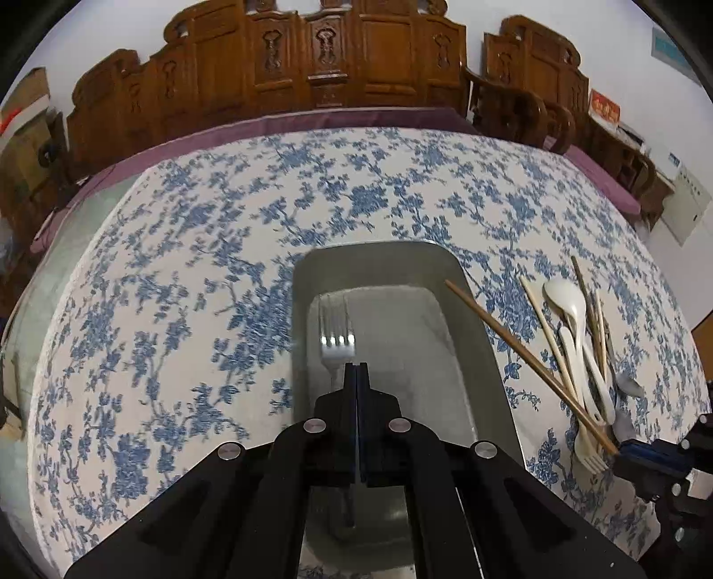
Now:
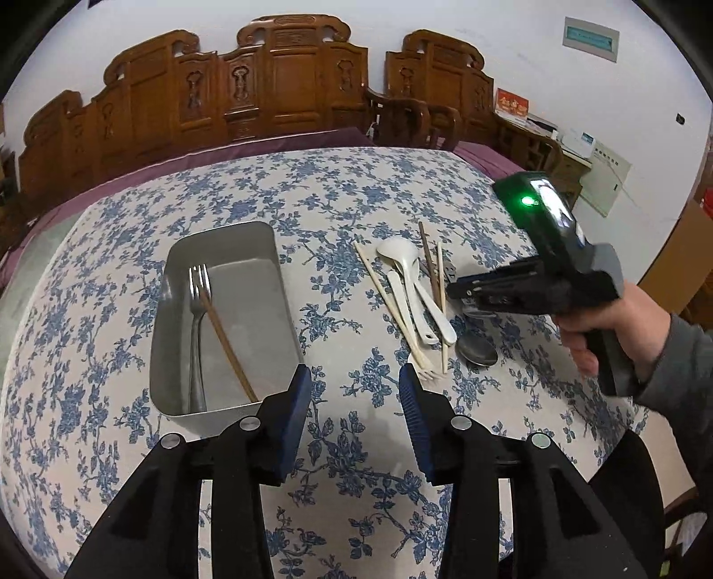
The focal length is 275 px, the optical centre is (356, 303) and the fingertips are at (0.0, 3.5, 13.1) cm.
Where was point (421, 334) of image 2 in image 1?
[590, 412]
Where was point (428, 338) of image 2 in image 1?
[596, 419]
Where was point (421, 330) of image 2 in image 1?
[589, 407]
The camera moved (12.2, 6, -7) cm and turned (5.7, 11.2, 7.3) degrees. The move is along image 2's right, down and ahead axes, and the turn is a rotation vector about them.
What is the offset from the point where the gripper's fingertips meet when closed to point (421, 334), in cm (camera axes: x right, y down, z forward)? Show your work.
Match in image 1: (590, 412)
Lens distortion: too large to triangulate
Depth by eye ≈ 26.0 cm
Right of the camera ≈ 6.4 cm
Down from the camera ≈ 3.0 cm
Offset = (right, down, depth) - fingertips = (6.4, 3.0, 26.0) - (0.0, 3.5, 13.1) = (6.4, -0.5, 12.9) cm
If I closed now, would that point be between the fingertips? no
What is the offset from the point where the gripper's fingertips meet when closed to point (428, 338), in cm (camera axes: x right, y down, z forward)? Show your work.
Match in image 1: (596, 419)
Lens distortion: too large to triangulate
Depth by eye ≈ 25.6 cm
Right of the camera ≈ 7.0 cm
Down from the camera ≈ 3.4 cm
Offset = (right, down, depth) - fingertips = (7.0, 3.4, 25.6) - (0.0, 3.5, 13.1) = (7.0, -0.1, 12.5) cm
If I closed now, would that point be between the fingertips? no
